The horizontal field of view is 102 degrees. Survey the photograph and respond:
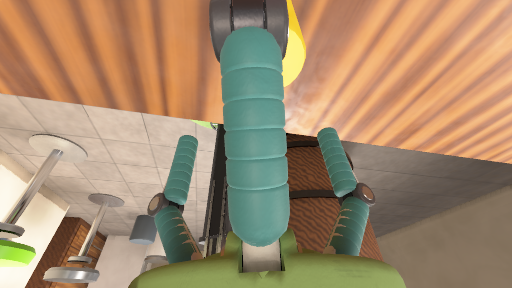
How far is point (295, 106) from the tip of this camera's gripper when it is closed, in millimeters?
228

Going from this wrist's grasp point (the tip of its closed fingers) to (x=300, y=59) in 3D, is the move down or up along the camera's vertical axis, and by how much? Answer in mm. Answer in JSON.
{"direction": "up", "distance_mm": 46}

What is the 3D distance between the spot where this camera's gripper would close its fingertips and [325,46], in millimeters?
191

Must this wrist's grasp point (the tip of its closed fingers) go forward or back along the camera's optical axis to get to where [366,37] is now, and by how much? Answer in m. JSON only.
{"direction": "forward", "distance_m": 0.128}

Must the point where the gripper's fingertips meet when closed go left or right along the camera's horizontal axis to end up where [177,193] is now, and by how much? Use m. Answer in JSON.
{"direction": "left", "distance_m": 0.045}

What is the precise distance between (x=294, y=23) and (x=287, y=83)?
0.158 ft

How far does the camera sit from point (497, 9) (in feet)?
0.773

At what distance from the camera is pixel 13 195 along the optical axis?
6.163 feet

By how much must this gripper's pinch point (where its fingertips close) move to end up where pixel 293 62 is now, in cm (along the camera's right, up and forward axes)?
(3.2, 4.4, 4.4)

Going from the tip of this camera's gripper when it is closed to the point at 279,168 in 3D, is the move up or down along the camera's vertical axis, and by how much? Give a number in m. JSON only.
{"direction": "down", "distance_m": 0.029}

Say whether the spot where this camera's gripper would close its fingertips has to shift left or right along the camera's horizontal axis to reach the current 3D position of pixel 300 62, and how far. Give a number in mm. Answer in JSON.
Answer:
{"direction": "right", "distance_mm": 38}

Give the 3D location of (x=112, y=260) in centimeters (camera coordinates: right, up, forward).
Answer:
(-240.2, -195.0, 349.6)

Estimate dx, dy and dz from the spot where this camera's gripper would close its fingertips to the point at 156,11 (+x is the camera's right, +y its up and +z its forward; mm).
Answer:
(-111, 123, 102)

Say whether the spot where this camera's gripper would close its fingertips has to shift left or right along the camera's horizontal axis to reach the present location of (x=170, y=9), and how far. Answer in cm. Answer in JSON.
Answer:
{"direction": "left", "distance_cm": 9.4}

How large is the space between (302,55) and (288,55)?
0.038 ft

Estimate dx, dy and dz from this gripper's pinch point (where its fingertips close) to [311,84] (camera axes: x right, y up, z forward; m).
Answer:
(0.083, 0.064, 0.181)

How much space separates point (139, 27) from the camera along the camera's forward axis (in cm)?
24.6

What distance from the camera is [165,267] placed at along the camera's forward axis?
0.150ft

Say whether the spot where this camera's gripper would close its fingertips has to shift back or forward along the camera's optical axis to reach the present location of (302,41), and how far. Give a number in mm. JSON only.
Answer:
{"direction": "forward", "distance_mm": 33}
